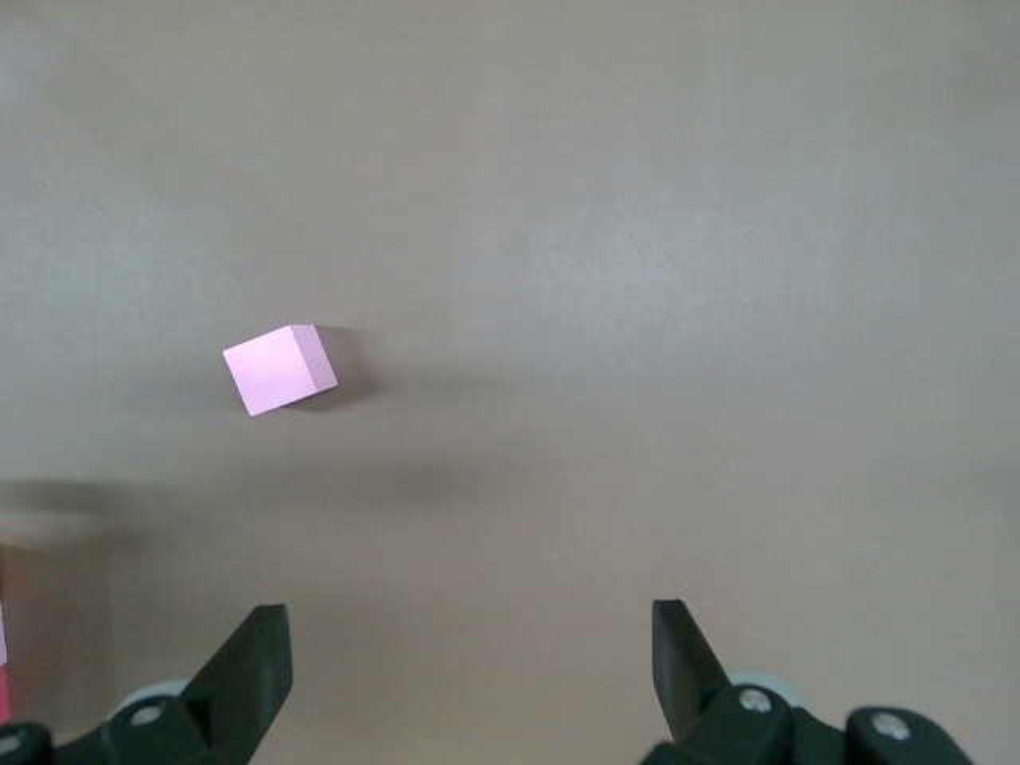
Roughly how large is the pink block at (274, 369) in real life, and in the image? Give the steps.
Actual size ≈ 7.8 cm
Endpoints: (237, 385), (324, 350)
Size in the image = sqrt((324 - 237)^2 + (385 - 350)^2) = 94 px
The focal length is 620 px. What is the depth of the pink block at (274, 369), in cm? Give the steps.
Depth = focal length * actual size / size in the image = 620 * 7.8 / 94 = 51.4 cm
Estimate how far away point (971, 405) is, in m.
0.55
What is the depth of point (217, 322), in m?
0.56
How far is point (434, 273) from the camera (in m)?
0.55
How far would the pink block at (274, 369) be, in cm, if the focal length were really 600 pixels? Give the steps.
Depth = focal length * actual size / size in the image = 600 * 7.8 / 94 = 49.8 cm
